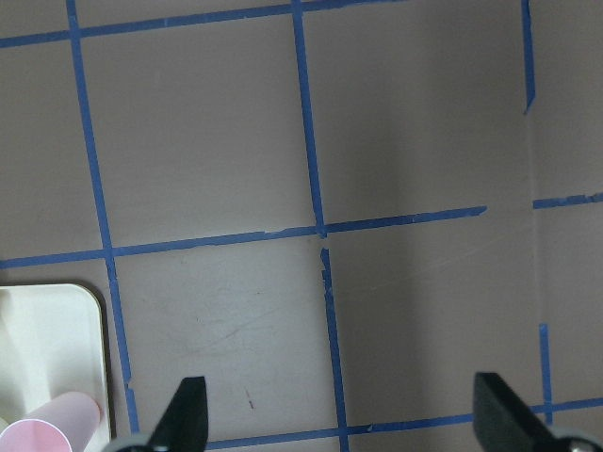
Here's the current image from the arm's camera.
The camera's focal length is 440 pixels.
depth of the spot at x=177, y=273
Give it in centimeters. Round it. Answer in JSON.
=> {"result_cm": 49}
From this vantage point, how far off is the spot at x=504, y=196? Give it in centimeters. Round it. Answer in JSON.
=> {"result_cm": 48}
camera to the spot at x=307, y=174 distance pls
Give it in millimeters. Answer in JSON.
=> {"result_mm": 481}
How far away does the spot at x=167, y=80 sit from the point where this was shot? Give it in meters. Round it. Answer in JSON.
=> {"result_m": 0.47}
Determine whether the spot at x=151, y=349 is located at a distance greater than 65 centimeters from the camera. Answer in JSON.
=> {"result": false}
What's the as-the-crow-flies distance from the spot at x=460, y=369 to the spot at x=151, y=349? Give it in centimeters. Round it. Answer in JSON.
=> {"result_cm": 35}
